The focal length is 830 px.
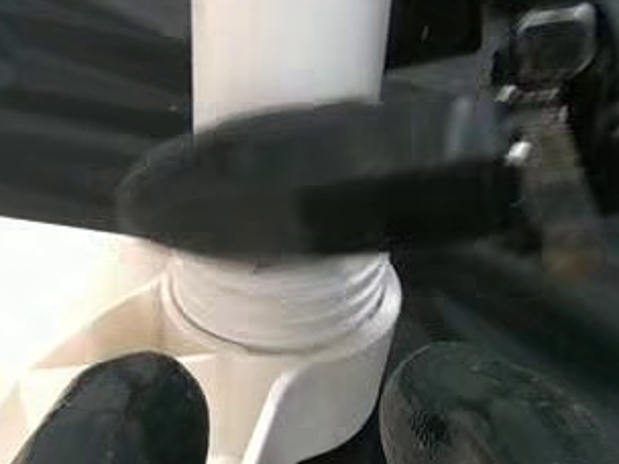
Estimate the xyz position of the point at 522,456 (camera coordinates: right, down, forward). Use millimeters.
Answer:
(18, 19, 69)

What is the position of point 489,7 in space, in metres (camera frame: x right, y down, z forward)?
(0.031, -0.038, 0.153)

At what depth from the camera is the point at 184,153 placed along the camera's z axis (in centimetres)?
14.8

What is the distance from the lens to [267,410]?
17.0 cm

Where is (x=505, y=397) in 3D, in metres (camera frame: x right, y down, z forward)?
(0.018, 0.016, 0.079)

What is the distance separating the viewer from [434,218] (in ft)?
0.46

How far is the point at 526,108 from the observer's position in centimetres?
14.6

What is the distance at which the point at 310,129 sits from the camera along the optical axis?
0.14 meters

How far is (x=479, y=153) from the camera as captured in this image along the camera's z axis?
0.14m

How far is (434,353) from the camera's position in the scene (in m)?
0.10

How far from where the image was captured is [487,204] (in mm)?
140

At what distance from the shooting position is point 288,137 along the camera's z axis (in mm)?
139

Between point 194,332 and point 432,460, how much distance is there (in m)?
0.11

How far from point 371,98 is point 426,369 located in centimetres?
7.7

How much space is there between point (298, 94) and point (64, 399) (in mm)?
80
